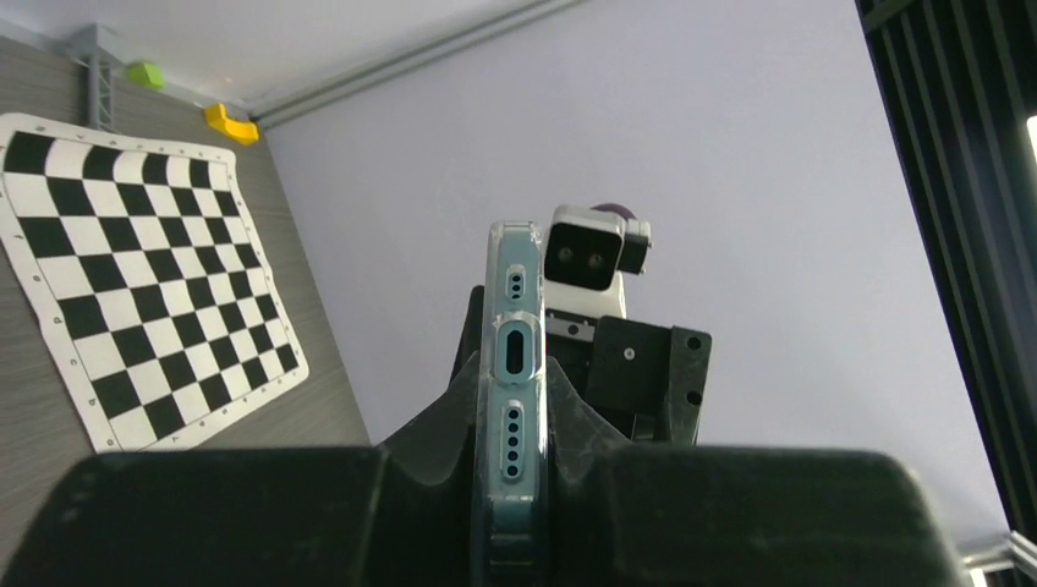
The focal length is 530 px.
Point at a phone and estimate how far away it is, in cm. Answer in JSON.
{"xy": [509, 488], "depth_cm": 7.8}
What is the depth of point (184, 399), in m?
0.540
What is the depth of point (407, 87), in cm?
85.1
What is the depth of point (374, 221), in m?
0.876
